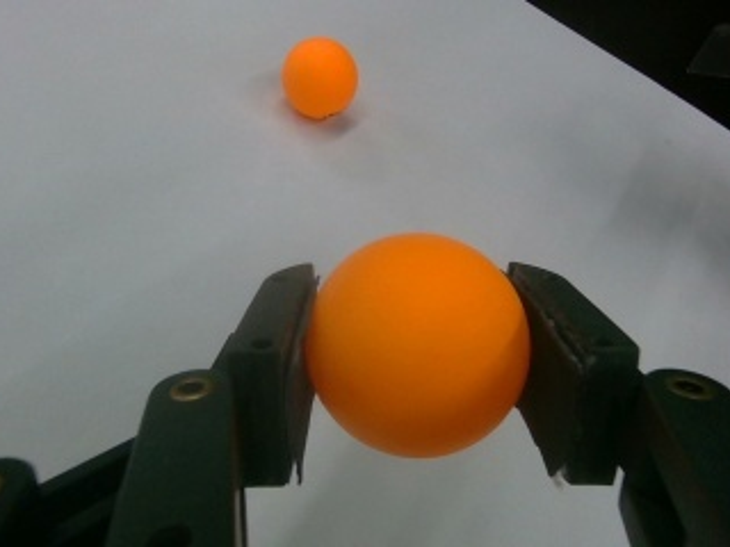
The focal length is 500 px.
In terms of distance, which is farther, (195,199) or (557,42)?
(557,42)

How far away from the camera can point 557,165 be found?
1.038ft

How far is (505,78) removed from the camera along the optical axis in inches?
14.23

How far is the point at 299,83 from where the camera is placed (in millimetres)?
247

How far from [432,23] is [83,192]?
28.6cm

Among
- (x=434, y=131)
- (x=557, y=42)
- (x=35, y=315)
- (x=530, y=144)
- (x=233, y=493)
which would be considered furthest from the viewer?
(x=557, y=42)

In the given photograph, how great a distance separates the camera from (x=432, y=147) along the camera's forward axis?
28.9 centimetres

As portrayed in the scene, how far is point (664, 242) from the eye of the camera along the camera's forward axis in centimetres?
30.4

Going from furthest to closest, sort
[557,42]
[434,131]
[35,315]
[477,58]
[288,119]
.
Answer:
[557,42] > [477,58] > [434,131] > [288,119] > [35,315]

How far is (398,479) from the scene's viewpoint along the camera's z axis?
17.4cm

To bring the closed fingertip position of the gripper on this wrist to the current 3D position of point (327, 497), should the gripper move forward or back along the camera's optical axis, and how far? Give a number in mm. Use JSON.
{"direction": "forward", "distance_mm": 51}

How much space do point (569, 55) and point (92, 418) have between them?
0.429 meters

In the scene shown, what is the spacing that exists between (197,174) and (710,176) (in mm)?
363

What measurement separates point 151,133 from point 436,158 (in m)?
0.151

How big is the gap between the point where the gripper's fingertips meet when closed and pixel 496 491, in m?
0.108

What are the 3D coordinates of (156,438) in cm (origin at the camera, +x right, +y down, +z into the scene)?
(-2.6, 2.1, 6.1)

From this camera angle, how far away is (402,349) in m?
0.068

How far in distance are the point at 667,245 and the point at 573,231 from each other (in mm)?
69

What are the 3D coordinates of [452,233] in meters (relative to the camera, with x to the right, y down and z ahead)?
(0.045, -0.020, 0.253)

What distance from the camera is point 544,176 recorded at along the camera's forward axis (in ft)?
1.002

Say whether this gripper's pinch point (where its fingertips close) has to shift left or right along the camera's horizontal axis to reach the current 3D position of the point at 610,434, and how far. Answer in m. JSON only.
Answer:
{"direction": "right", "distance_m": 0.023}

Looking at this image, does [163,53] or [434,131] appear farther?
[434,131]

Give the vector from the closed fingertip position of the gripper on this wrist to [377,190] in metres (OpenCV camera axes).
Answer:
(-0.003, -0.050, 0.142)

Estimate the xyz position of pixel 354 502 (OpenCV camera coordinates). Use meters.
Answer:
(-0.003, 0.077, 0.166)

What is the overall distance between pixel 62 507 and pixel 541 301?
7.2 centimetres

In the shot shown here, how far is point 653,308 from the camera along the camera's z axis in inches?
10.47

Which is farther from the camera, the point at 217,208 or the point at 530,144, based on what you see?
the point at 530,144
